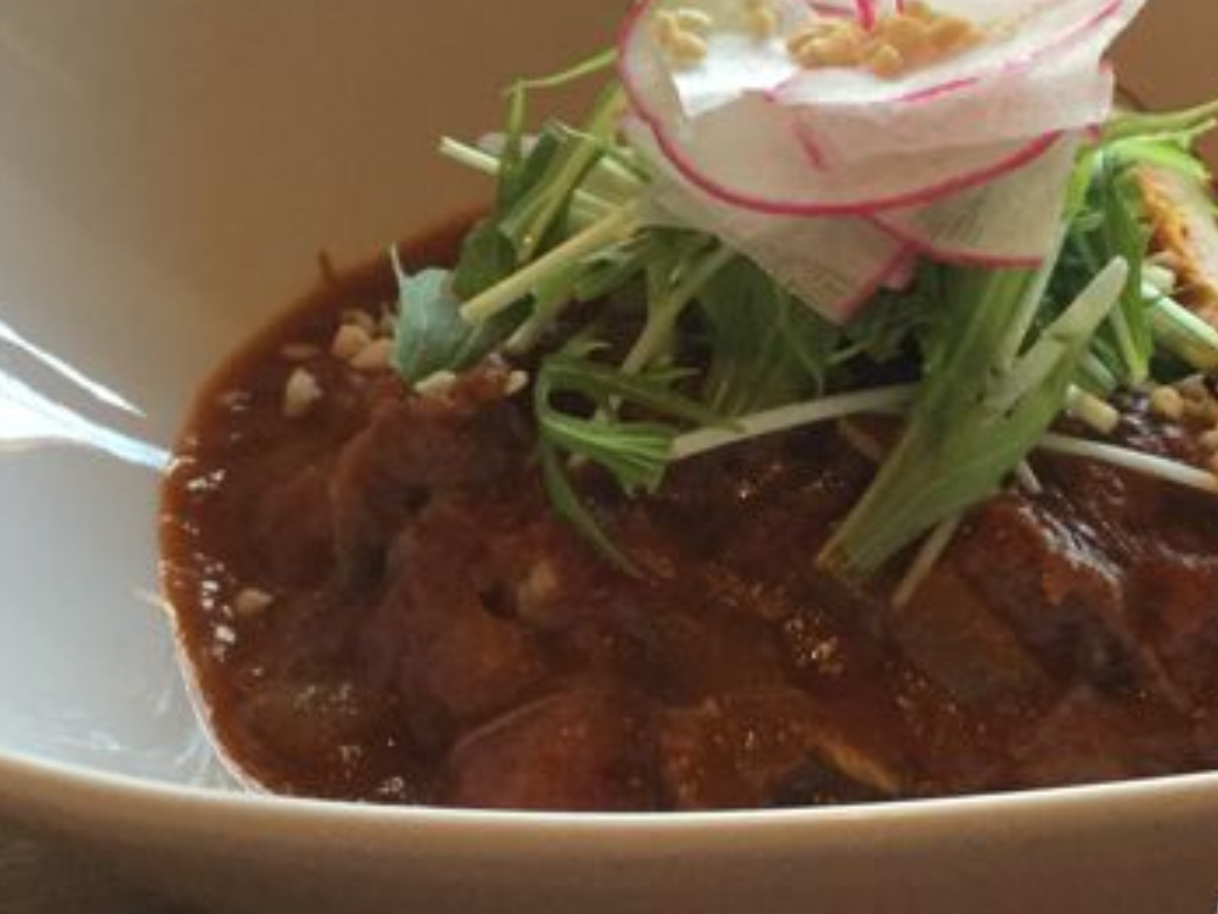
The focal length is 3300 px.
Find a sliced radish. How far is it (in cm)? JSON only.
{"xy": [866, 117], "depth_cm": 32.5}
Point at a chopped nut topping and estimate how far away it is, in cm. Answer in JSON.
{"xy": [883, 40], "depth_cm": 33.5}
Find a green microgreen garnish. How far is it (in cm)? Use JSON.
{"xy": [768, 355], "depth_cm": 33.6}
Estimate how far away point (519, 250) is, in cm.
35.5
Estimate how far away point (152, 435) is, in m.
0.369
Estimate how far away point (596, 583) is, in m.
0.329
